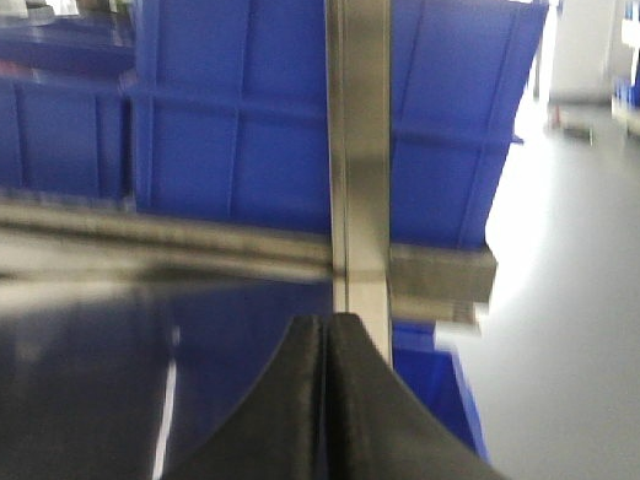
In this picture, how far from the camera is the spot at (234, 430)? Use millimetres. 82 millimetres
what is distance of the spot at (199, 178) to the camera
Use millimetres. 763 millimetres
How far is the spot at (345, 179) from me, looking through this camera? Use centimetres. 65.7 centimetres
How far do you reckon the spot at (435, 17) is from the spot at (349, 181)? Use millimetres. 210 millimetres
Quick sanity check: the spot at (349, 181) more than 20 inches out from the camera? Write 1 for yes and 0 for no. 1
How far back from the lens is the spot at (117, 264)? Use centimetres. 70.6 centimetres
